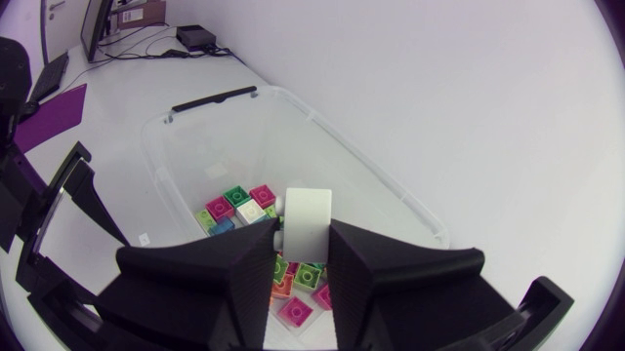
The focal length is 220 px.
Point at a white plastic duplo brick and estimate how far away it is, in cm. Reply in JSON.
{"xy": [305, 216], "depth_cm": 8.8}
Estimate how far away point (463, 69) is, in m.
0.292
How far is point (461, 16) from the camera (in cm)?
24.7
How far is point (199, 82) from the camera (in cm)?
56.3
